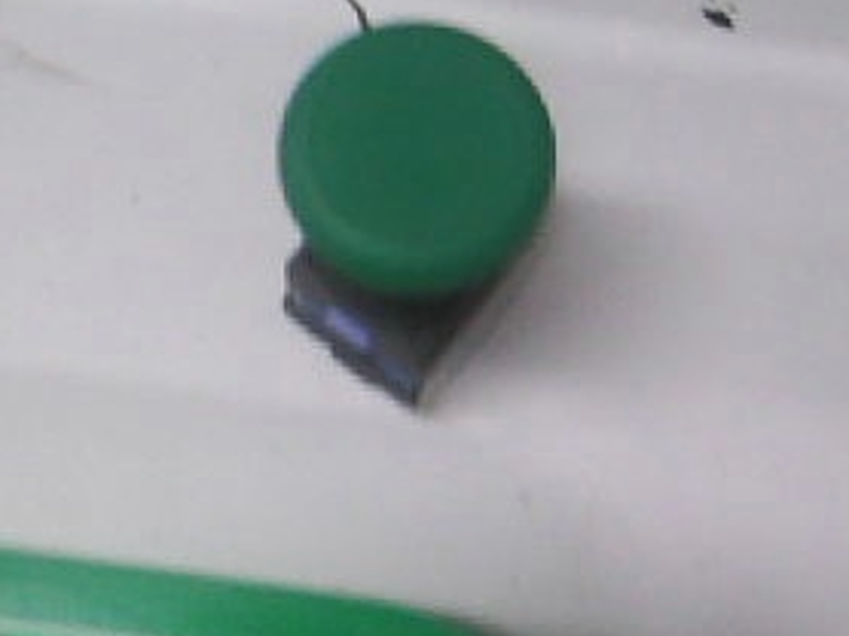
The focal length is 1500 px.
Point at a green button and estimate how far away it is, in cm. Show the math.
Position in the image: (416, 151)
Opposite edges: (282, 160), (554, 160)
Span in the image = 554 − 282 = 272 px
Actual span ≈ 3.7 cm
Distance from the camera = focal length × actual span / span in the image = 1500 × 3.7 / 272 = 20.4 cm
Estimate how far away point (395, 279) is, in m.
0.203
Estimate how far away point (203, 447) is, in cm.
25.7
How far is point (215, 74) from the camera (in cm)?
28.5
